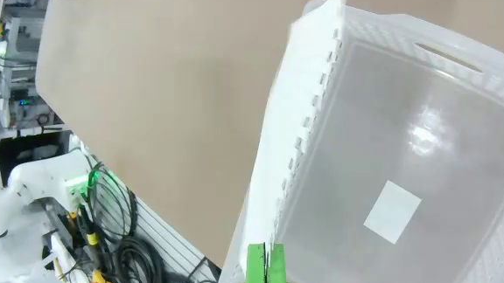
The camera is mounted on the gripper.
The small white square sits 27.5 centimeters from the camera.
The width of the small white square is 3.5 centimeters.
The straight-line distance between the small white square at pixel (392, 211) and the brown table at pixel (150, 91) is 36.2 centimeters.
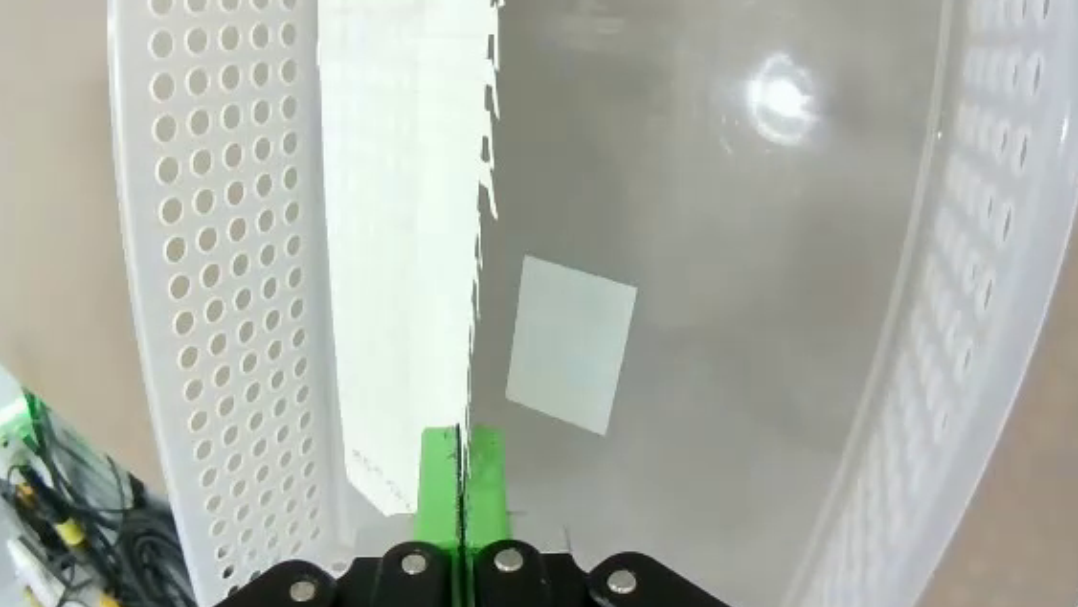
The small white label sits 20.5 centimeters from the camera.
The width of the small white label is 3.4 centimeters.
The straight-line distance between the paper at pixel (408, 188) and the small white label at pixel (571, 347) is 6.8 centimeters.
